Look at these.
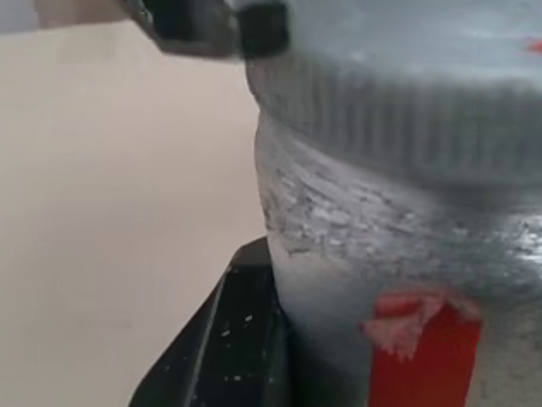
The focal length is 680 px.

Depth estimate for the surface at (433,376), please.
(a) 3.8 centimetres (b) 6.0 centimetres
(b)
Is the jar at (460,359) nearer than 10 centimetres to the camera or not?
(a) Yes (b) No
(a)
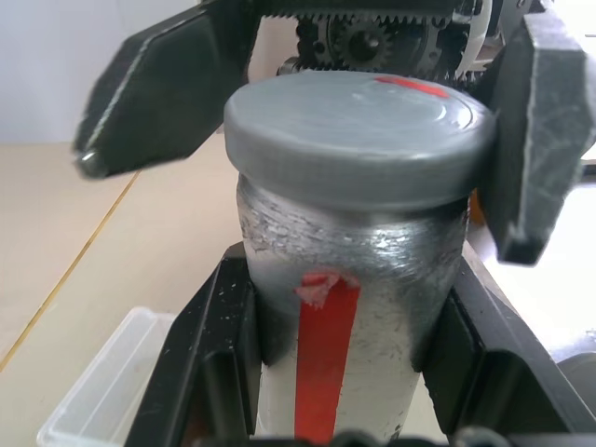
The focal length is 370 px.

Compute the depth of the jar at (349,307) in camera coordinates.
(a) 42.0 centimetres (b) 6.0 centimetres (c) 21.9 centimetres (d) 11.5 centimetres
(b)
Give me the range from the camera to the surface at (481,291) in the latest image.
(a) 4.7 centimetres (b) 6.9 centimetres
(b)
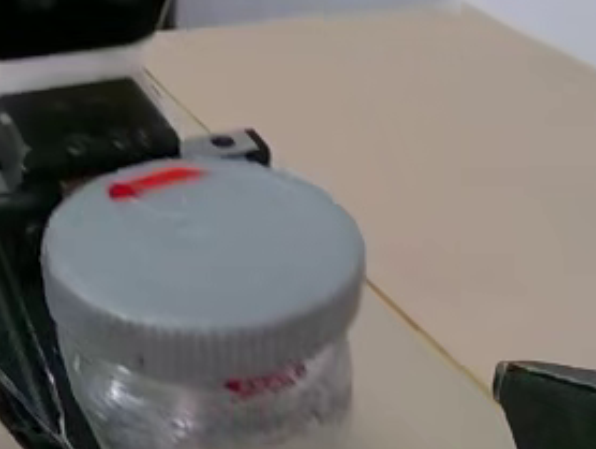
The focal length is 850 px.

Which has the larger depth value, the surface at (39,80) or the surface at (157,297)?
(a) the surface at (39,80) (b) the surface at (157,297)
(a)
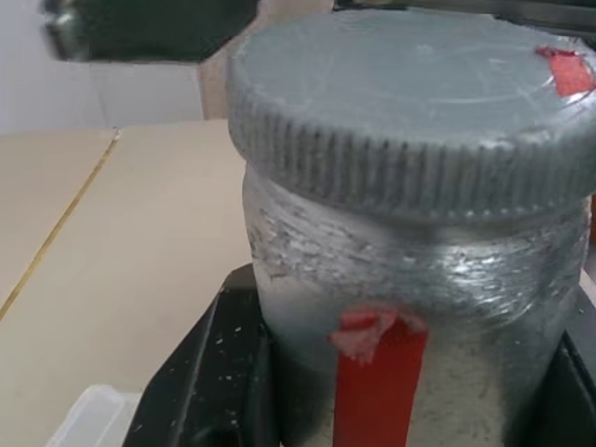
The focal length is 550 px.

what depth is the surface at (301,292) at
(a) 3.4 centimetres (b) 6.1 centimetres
(b)
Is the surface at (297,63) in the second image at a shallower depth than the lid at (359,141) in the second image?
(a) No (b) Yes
(a)
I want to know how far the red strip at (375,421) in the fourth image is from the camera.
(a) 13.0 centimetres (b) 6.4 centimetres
(b)
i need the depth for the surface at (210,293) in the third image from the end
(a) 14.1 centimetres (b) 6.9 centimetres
(b)
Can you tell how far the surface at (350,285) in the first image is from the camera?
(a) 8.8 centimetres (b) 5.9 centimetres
(b)
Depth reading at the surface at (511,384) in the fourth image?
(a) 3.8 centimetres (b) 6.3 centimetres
(b)
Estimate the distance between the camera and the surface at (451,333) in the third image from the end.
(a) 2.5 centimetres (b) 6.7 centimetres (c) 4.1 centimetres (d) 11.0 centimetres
(b)
